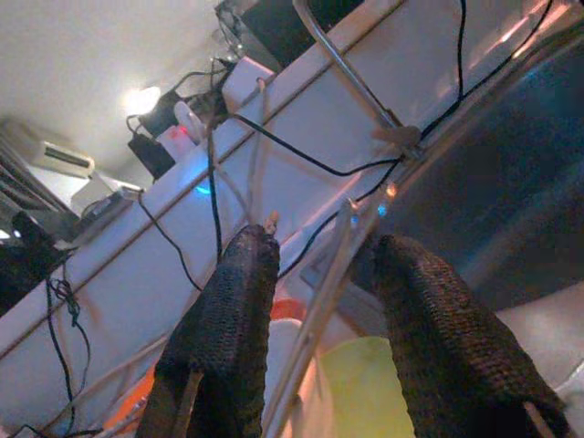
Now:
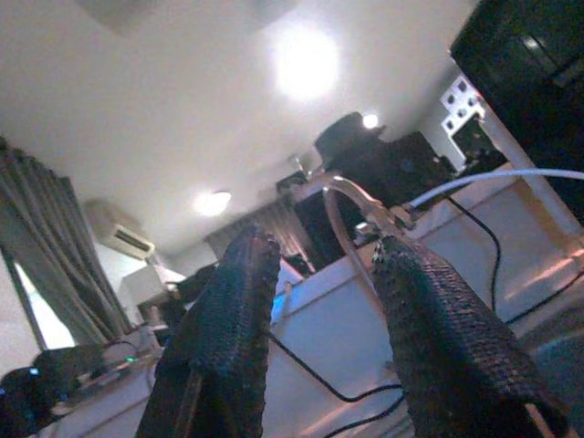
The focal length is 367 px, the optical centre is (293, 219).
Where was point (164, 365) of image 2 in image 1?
on the gripper
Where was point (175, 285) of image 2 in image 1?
[140, 122]
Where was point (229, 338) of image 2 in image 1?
on the gripper
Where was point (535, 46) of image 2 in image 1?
out of view
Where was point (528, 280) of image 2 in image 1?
[489, 46]
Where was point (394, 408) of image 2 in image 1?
[384, 180]
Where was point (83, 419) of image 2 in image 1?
[89, 257]
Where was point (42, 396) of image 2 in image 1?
[37, 256]
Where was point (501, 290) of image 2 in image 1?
[466, 59]
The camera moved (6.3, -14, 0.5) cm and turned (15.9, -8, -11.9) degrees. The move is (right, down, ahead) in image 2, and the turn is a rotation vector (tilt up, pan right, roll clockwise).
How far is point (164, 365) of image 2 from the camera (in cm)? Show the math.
Match in image 1: it moves with the camera, so can't triangulate
Estimated depth ~ 6.4 cm
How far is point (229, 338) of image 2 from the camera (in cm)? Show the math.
Match in image 1: it moves with the camera, so can't triangulate
Estimated depth ~ 6.5 cm
